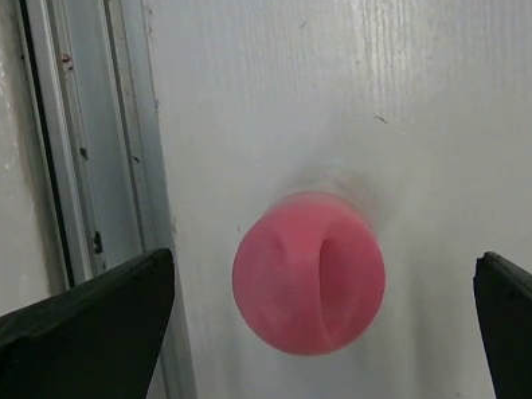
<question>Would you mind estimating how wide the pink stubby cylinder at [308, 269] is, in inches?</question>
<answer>It's about 1.6 in across.</answer>
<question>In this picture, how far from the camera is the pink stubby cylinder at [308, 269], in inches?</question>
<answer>About 5.1 in.</answer>
